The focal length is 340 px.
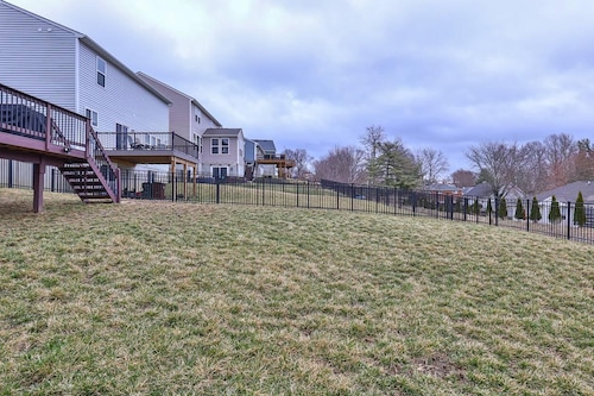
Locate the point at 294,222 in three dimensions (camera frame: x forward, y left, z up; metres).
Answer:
(8.73, 0.04, -0.64)

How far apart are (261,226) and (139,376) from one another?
547cm

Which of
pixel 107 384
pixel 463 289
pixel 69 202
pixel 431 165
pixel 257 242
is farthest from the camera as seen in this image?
pixel 431 165

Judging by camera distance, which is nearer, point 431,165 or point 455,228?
point 455,228

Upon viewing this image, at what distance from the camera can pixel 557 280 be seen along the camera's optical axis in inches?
204

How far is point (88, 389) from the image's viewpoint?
258 centimetres

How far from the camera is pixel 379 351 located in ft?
10.3

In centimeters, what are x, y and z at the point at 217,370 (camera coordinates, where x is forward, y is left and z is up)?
(282, 64, -141)

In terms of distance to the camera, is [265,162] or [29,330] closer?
[29,330]

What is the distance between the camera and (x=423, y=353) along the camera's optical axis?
3120 millimetres

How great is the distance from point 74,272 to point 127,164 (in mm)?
16061

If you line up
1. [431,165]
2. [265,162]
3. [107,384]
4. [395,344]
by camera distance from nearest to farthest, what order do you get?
[107,384], [395,344], [265,162], [431,165]

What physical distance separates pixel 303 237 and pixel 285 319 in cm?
359

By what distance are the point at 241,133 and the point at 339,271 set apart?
3045cm

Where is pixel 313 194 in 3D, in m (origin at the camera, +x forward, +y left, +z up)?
(22.20, -1.13, 0.22)

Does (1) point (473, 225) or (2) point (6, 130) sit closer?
(2) point (6, 130)

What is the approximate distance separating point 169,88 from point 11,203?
20.5m

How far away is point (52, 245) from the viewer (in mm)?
5922

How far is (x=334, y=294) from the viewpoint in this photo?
458 centimetres

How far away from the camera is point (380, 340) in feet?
11.0

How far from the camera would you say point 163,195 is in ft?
53.8

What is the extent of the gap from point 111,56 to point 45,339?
1856 centimetres

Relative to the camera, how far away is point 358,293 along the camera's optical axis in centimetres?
464
